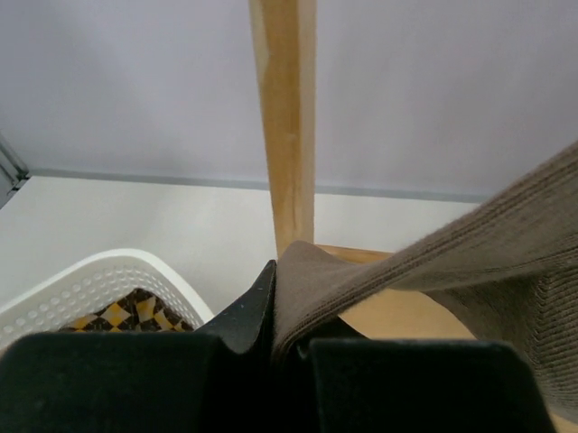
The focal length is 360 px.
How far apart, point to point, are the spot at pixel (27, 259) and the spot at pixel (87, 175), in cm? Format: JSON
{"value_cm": 19}
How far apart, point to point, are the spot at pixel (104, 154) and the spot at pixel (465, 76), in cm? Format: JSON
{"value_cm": 58}
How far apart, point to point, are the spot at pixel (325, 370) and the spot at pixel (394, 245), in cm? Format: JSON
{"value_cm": 48}
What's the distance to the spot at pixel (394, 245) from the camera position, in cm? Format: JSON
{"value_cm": 49}
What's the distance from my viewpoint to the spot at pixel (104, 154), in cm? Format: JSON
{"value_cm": 62}
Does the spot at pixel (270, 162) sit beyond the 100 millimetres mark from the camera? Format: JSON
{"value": true}
